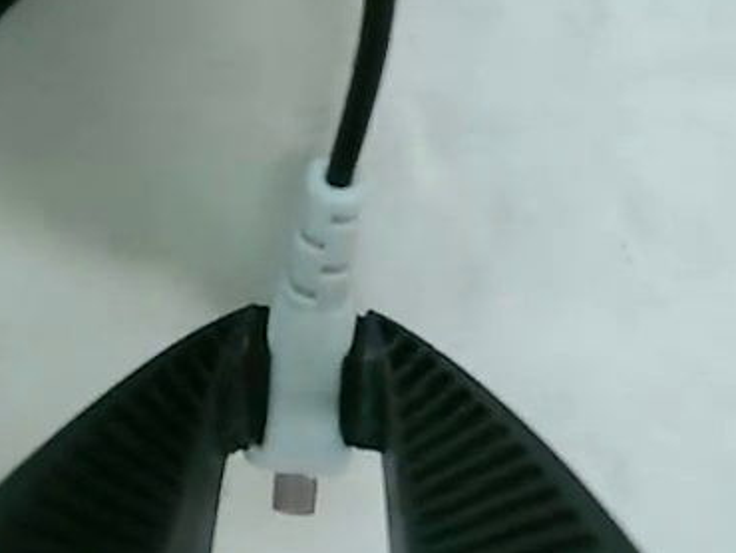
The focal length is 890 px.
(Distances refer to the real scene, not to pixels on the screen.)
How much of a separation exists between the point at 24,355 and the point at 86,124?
4.8 centimetres

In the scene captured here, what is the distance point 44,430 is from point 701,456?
113mm

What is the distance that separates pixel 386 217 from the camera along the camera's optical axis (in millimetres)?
124

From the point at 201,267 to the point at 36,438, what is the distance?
2.10 inches

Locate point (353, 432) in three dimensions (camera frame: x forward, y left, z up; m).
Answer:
(0.122, 0.002, -0.021)

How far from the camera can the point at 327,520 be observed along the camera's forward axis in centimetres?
17.3

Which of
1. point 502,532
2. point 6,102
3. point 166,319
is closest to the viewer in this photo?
point 502,532

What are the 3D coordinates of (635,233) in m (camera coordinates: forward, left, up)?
(0.124, -0.037, 0.006)

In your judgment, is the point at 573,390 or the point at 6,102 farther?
the point at 573,390

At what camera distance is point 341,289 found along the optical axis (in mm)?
123

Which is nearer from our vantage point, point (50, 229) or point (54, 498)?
point (54, 498)

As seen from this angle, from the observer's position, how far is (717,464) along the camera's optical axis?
0.156 meters

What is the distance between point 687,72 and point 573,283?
0.035 meters

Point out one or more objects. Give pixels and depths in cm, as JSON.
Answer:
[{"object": "table", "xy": [689, 50], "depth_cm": 10.6}]

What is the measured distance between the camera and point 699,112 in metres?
0.111

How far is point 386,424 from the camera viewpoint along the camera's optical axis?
11.1 cm

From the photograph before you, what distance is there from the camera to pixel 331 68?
0.109 metres

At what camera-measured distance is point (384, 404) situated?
0.374ft
